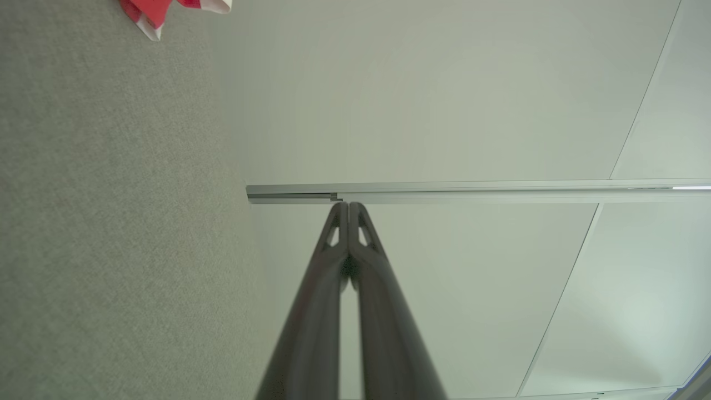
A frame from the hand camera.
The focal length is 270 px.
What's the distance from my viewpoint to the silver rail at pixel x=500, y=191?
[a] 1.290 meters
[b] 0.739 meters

[b]

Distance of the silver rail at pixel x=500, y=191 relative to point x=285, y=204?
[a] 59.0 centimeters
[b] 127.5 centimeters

[a]

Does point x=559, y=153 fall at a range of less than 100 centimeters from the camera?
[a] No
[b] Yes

[b]

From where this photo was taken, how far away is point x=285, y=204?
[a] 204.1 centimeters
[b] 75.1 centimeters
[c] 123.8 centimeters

[b]

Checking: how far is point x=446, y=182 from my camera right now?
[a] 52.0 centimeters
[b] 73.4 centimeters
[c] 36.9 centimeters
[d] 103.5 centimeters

[b]

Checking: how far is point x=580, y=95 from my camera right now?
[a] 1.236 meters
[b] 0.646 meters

[b]

